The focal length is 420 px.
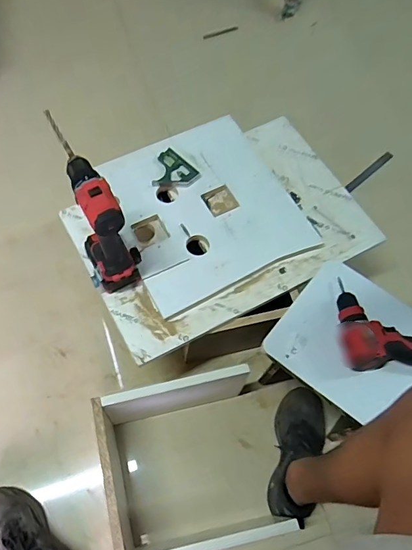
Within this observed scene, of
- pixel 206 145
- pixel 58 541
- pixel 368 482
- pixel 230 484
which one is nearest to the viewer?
pixel 368 482

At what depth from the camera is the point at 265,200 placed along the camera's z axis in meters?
0.963

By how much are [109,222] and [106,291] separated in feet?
0.756

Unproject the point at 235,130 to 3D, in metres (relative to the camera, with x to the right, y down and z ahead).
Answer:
(0.064, -0.331, 1.033)

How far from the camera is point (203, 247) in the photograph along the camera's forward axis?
0.909m

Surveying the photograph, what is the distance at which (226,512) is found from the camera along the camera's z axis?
0.862 metres

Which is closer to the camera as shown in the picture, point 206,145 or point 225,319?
point 225,319

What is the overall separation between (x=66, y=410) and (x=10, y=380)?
15.9cm

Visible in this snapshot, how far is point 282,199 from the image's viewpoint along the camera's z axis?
0.968 m

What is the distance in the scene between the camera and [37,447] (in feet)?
2.927

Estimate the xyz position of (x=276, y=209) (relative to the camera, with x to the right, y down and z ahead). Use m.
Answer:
(0.149, -0.138, 0.955)

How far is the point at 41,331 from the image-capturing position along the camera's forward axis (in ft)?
3.512

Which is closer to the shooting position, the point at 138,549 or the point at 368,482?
the point at 368,482

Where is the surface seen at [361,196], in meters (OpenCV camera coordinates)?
(0.731, -0.363, 2.140)

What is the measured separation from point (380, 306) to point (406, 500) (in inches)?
17.45

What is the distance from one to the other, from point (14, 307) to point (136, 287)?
1.448ft

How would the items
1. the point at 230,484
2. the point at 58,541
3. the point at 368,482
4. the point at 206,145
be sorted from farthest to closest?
the point at 206,145, the point at 230,484, the point at 58,541, the point at 368,482

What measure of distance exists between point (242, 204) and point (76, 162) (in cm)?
39.0

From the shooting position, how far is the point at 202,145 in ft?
3.257

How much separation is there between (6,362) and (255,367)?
620 mm

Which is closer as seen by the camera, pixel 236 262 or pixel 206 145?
pixel 236 262

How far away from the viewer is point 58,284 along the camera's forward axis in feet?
3.737

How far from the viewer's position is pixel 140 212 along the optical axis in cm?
91.8
